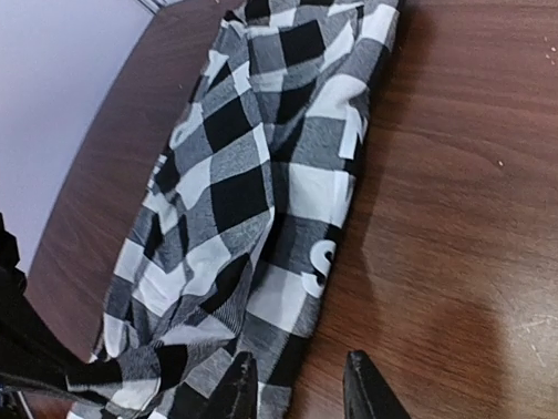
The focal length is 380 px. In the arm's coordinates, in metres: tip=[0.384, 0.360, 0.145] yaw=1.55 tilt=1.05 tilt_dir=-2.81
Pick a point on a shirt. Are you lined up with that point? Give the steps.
Shirt: pixel (268, 150)
Spot straight below the gripper: (417, 363)
Error right in the picture ≈ -0.082 m
Error up in the picture ≈ 0.154 m
Picture right, in the arm's axes = (cos(yaw), sin(yaw)) = (cos(1.55), sin(1.55)) = (0.021, 1.000)
Picture up, in the arm's axes = (-sin(yaw), cos(yaw)) = (-1.000, 0.021)
Move = error right * picture right + error up * picture up = -0.082 * (0.021, 1.000) + 0.154 * (-1.000, 0.021) = (-0.156, -0.079) m
Goal = tip + move = (0.384, 0.360) + (-0.156, -0.079) = (0.228, 0.281) m
Distance to move = sqrt((-0.156)^2 + (-0.079)^2) = 0.175 m
Lined up (within 0.02 m)? 0.175 >= 0.02, so no
